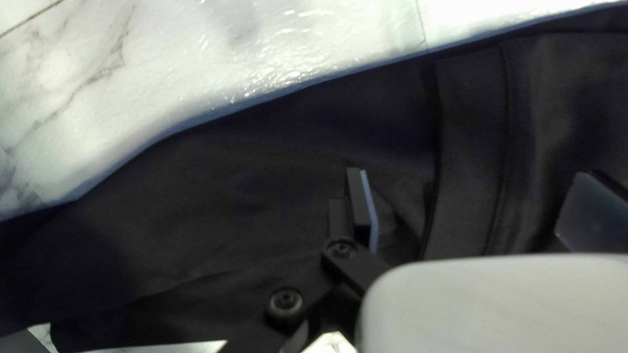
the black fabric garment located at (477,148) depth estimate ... 6.9 inches.
